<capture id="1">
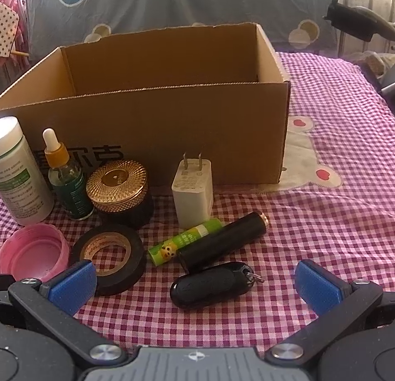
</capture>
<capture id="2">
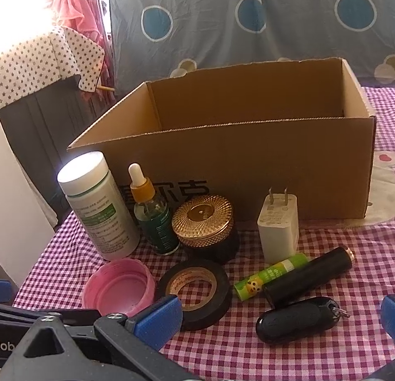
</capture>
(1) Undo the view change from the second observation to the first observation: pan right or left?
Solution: Left.
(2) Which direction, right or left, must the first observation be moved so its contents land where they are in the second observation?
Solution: Right.
